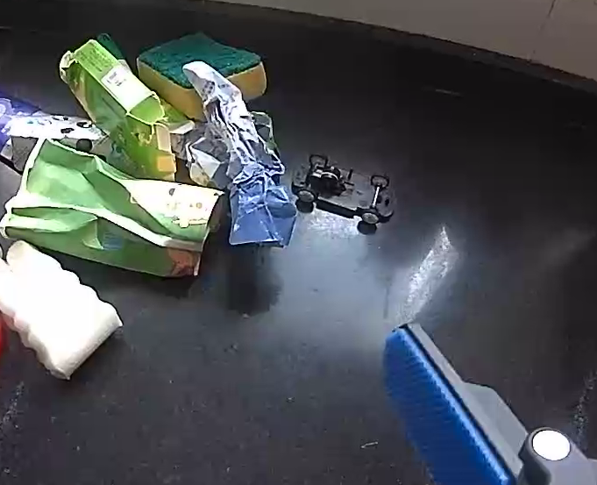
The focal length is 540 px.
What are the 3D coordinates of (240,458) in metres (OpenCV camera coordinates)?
(-0.027, 0.120, 0.282)

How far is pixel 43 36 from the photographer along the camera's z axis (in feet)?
1.462

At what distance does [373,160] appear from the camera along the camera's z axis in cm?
39.9

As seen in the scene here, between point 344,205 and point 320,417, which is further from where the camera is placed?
point 344,205

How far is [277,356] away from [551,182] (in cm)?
26.7

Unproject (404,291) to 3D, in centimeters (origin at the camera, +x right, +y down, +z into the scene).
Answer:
(7.0, 3.2, 34.7)

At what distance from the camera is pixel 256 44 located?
43.9cm

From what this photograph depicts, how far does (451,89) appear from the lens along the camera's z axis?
0.445 m

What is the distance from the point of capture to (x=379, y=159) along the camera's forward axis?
15.79 inches

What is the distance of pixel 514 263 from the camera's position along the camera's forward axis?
36.6 cm

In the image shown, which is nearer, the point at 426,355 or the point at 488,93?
the point at 426,355

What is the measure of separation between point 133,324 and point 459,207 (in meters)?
0.243

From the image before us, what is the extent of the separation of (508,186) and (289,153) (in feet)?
0.580

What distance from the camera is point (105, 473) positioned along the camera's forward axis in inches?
10.47

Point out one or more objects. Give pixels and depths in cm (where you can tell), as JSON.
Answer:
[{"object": "sponge", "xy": [178, 57]}, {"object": "small black toy car", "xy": [343, 190], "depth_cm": 37.9}]

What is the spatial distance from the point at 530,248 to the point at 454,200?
2.73 inches

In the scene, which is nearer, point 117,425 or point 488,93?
point 117,425

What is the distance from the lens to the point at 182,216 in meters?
0.305
